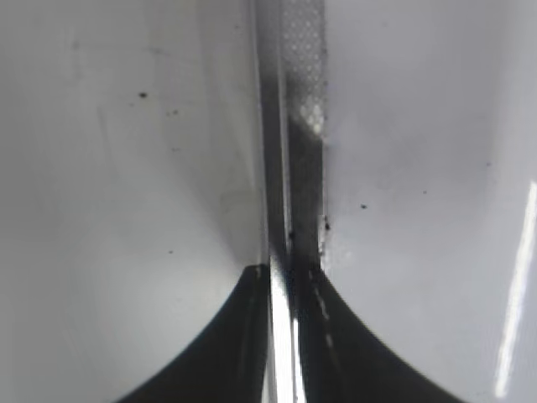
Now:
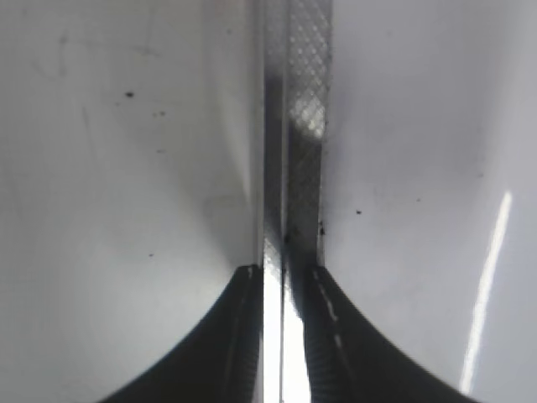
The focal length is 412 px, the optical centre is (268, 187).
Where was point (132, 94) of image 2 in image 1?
[146, 95]
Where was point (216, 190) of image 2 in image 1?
[230, 187]
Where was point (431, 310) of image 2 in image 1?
[459, 306]
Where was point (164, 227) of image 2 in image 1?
[181, 225]
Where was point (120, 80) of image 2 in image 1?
[131, 80]
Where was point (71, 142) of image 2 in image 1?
[87, 144]
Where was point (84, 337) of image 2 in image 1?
[107, 336]
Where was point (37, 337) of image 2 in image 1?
[63, 336]
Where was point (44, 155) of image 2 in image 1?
[63, 158]
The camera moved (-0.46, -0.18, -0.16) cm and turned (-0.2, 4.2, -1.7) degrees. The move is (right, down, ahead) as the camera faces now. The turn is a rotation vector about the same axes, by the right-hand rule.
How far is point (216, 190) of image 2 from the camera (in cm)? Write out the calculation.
Same point in image 1: (230, 187)
Lens distortion: small
Corrected for the turn = (230, 187) rotated by (0.2, -4.2, 1.7) degrees = (199, 184)
Disparity in x = 199 - 216 = -17 px
Pixels from centre = 199 - 268 = -69 px
Depth = (focal length * move right - pixels from centre * move ahead) / disparity = (412 * (-0.46) - (-69) * (-0.16)) / (-17) = (-189.52 - 11.04) / (-17) = -200.56 / (-17) = 11.8 cm
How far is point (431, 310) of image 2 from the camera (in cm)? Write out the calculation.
Same point in image 1: (459, 306)
Lens distortion: small
Corrected for the turn = (459, 306) rotated by (0.2, -4.2, 1.7) degrees = (420, 306)
Disparity in x = 420 - 431 = -11 px
Pixels from centre = 420 - 268 = 152 px
Depth = (focal length * move right - pixels from centre * move ahead) / disparity = (412 * (-0.46) - 152 * (-0.16)) / (-11) = (-189.52 - (-24.32)) / (-11) = -165.2 / (-11) = 15.0 cm
